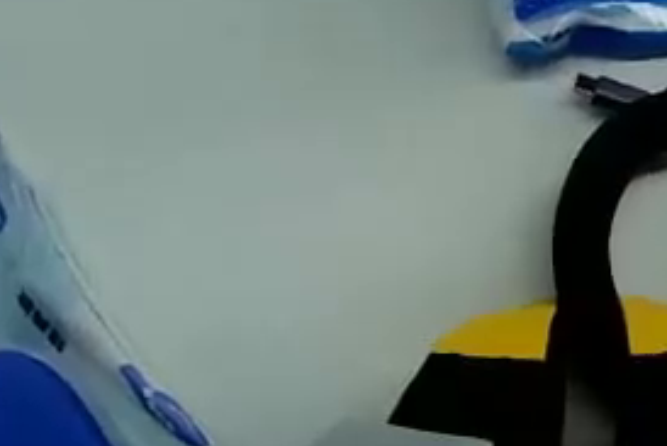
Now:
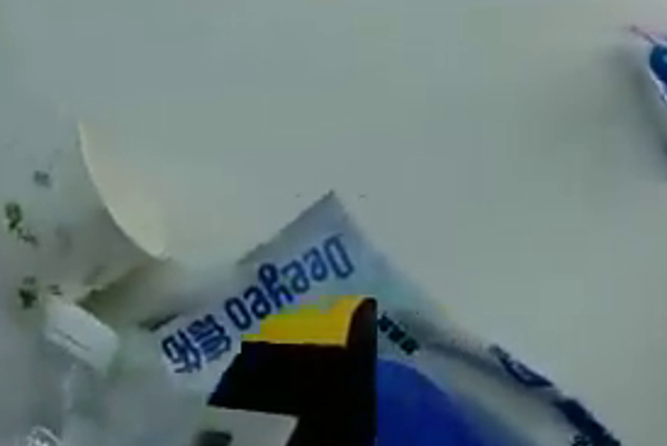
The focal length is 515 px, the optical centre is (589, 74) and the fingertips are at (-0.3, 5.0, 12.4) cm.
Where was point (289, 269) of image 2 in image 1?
out of view
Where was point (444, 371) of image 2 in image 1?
[90, 380]
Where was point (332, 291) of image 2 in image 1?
out of view
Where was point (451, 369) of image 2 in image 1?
[97, 378]
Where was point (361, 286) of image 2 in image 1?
[9, 245]
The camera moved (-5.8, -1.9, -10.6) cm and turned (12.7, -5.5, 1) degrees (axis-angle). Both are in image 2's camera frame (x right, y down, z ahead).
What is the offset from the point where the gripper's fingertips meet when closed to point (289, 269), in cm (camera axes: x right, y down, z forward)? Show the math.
Match in image 1: out of view, so can't triangulate
Depth ~ 15.3 cm
Right of the camera ~ -10.8 cm
Down from the camera ~ 7.0 cm
Offset = (right, down, depth) - fingertips = (-10.8, 7.0, 15.3) - (-0.3, 5.0, 12.4) = (-10.5, 2.0, 2.9) cm
If I closed now, would that point be between the fingertips? no
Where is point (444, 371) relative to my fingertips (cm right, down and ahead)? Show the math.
Match in image 1: (90, 380)
Lens distortion: too large to triangulate
Depth ~ 15.8 cm
Right of the camera ~ -5.2 cm
Down from the camera ~ 10.7 cm
Offset = (right, down, depth) - fingertips = (-5.2, 10.7, 15.8) - (-0.3, 5.0, 12.4) = (-4.9, 5.7, 3.4) cm
If I closed now, would that point be between the fingertips? no
